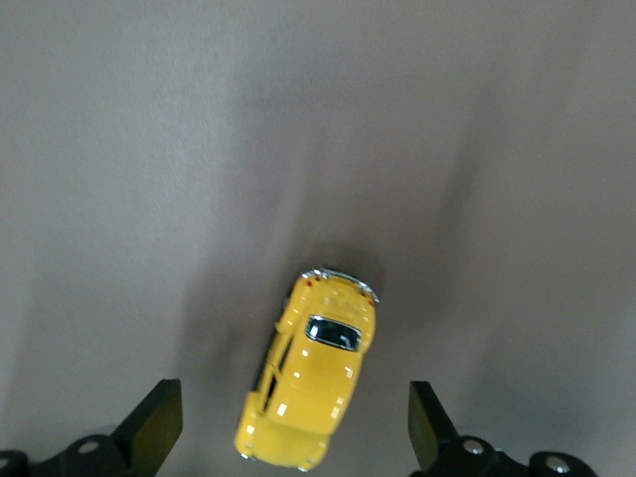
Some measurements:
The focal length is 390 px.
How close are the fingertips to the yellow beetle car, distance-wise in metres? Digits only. 0.017
